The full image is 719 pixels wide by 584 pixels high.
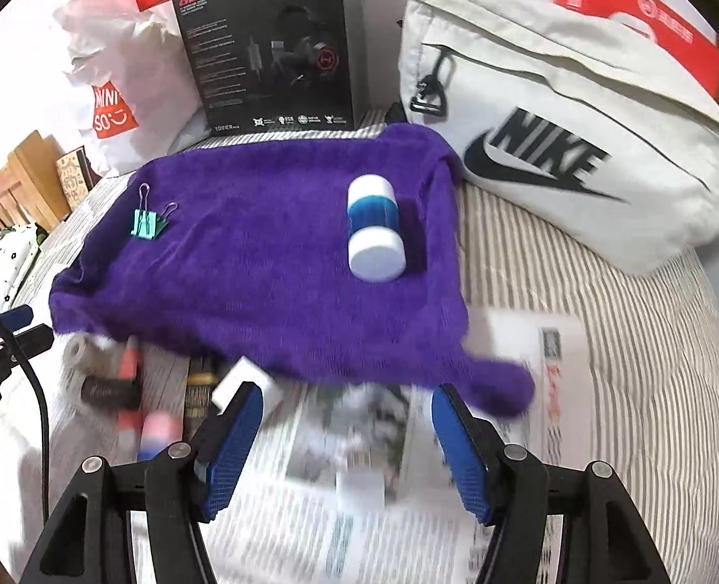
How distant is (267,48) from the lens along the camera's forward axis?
27.6 cm

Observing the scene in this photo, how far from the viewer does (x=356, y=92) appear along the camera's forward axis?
0.336 meters

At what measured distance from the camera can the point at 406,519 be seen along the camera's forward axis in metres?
0.129

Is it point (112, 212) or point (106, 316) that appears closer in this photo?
point (106, 316)

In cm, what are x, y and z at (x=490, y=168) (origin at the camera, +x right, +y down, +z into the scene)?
(11.3, -10.7, 24.2)

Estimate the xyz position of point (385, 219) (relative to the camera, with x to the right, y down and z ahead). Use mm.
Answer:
(17, -47, 203)

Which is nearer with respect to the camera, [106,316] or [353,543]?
[353,543]

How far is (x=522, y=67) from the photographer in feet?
0.592

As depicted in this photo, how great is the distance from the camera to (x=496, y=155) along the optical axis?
23.1cm

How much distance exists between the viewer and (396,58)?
33.0 centimetres

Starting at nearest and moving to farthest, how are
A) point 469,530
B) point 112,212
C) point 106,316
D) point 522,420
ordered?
point 469,530 < point 522,420 < point 106,316 < point 112,212

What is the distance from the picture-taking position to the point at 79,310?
0.185m

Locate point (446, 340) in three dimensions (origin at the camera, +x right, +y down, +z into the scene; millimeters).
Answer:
(41, 22, 146)

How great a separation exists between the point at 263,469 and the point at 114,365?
0.492 ft

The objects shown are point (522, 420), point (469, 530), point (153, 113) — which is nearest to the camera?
point (469, 530)

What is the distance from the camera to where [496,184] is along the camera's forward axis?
0.826ft

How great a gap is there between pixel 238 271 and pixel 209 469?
18.2 centimetres

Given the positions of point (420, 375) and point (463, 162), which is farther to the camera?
point (463, 162)

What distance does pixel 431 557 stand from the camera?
0.114 meters

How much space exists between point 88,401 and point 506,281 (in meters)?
0.322

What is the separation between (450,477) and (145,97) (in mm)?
484

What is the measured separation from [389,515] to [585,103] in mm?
301

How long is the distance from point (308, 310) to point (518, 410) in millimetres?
142
